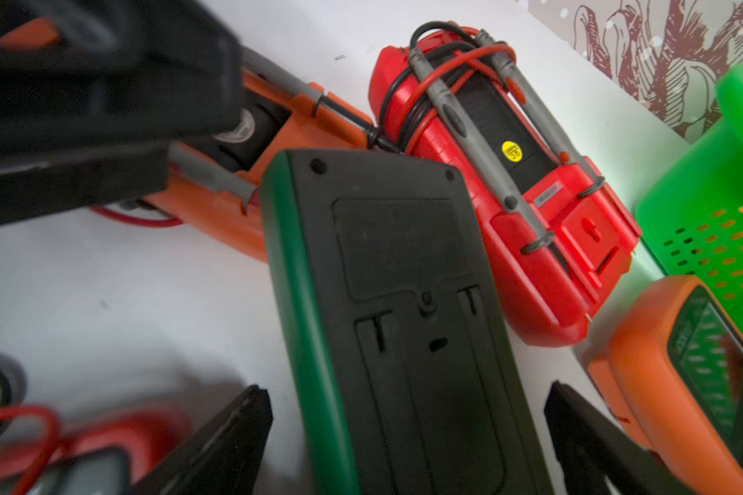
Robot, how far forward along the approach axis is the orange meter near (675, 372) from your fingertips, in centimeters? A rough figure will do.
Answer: ~2 cm
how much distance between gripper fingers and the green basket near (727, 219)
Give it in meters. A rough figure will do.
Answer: ~0.21 m
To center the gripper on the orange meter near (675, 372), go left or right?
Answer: right
